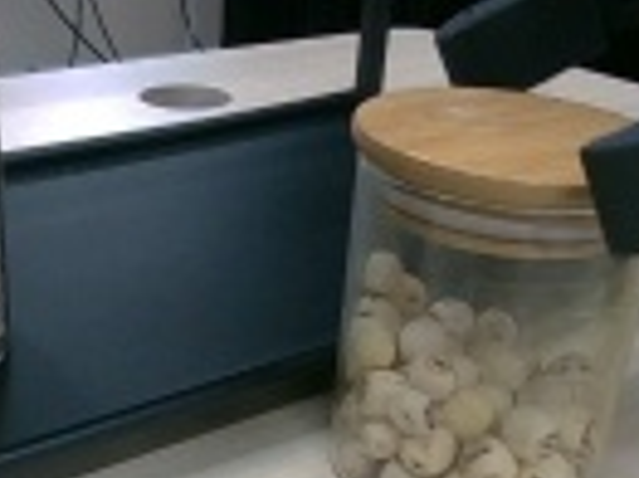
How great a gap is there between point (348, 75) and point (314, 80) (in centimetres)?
3.5

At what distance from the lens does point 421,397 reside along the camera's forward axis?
225mm

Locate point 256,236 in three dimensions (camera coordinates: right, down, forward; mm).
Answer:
(-23, 0, 380)

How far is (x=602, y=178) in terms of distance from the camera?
0.192 m

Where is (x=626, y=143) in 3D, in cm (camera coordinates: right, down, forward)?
(5.2, -1.6, 19.0)

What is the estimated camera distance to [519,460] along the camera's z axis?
0.224 metres

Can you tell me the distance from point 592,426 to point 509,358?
0.030 m

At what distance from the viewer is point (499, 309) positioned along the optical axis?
0.213 m

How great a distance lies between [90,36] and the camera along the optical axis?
82.92 inches

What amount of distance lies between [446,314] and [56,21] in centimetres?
196.9

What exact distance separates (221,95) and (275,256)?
262 millimetres

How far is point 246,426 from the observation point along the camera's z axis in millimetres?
269

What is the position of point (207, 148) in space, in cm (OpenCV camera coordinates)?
(-5.0, -3.9, 47.1)

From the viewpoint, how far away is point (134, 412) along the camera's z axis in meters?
0.246

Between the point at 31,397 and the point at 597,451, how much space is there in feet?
0.450

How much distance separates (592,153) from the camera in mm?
191

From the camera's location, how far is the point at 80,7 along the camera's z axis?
207.7 centimetres

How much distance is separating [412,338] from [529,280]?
1.12 inches
